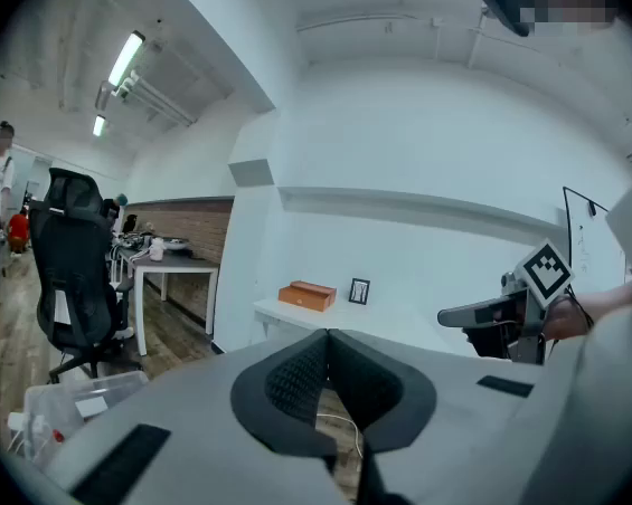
how far past the point at x=301, y=313 is the point at x=389, y=164, depth-wise
Measure in centimeters. No need to be exact. Leave out the unit.
30

Which is the far one, the orange box near x=305, y=296 or the point at x=399, y=249?
point at x=399, y=249

Based on this photo, what's the distance between the point at x=177, y=269 and the orange box near x=305, y=296, in centimeters? No need to be exact. Leave out the unit.
118

I'd like the distance from the camera to the point at x=475, y=288. Measure in centimeters. No need to be exact. Leave out the unit.
89

